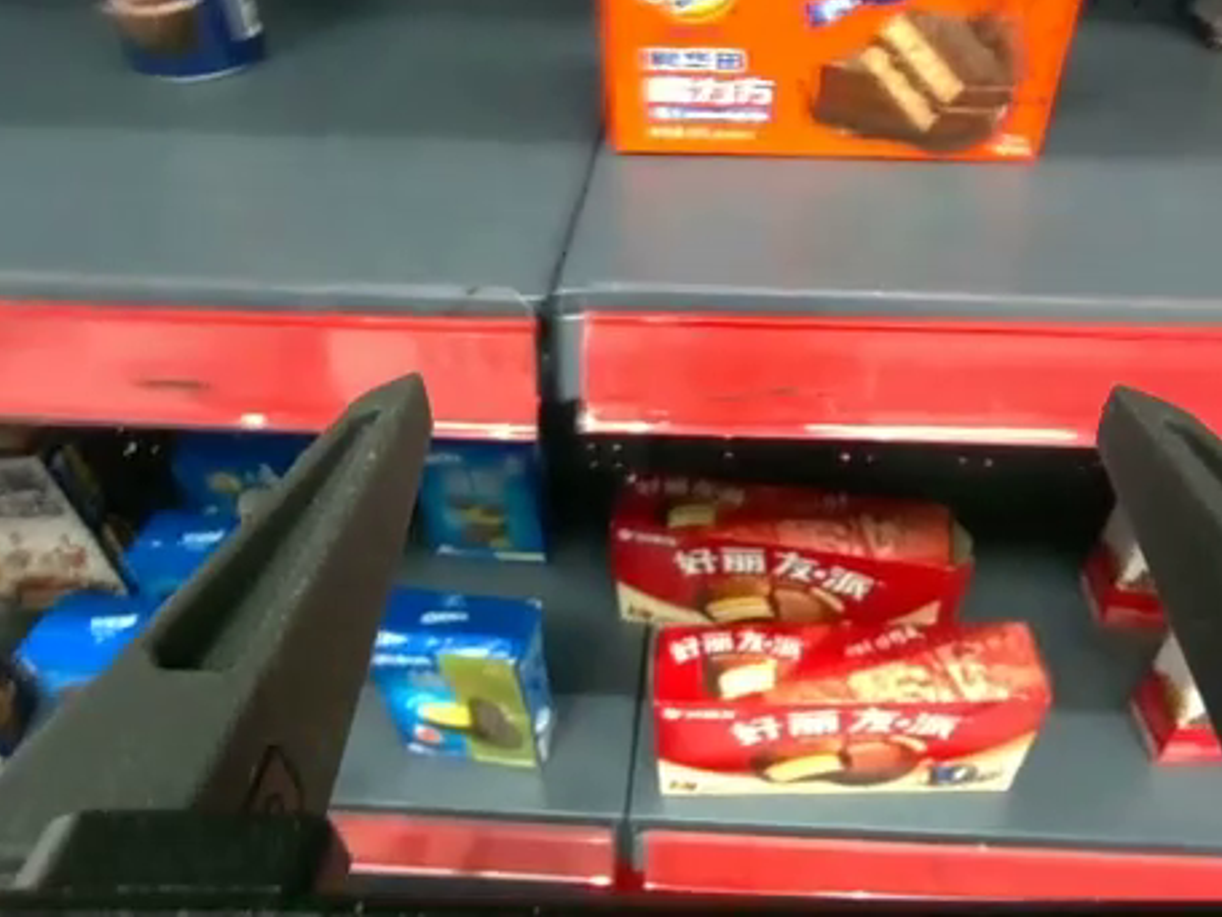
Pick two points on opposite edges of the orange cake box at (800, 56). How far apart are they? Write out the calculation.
Physical size ≈ 18.0 cm
Endpoints: (604, 56), (1065, 56)
Apparent size = 1065 − 604 = 461 px
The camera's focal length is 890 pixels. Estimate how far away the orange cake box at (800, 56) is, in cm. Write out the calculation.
Depth = focal length × physical size ÷ apparent size = 890 × 18.0 ÷ 461 = 34.8 cm
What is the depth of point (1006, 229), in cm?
33.4
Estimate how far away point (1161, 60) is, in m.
0.47
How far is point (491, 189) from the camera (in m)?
0.35
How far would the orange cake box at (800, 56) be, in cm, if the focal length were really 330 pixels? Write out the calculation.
Depth = focal length × physical size ÷ apparent size = 330 × 18.0 ÷ 461 = 12.9 cm
